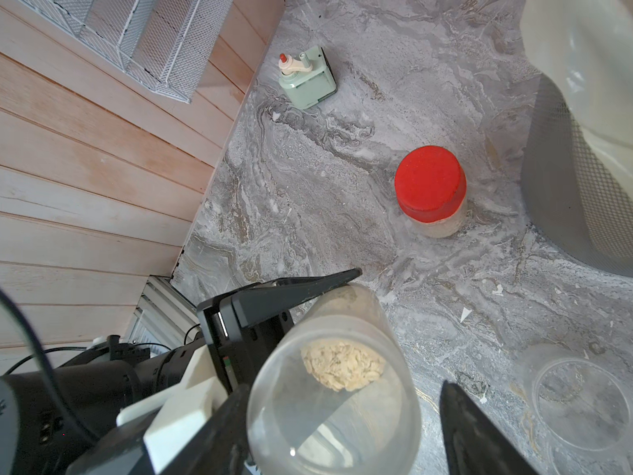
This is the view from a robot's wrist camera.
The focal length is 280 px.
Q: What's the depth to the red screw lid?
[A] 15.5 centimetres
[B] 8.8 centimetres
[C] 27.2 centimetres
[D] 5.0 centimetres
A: C
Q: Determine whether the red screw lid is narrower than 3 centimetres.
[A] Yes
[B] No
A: B
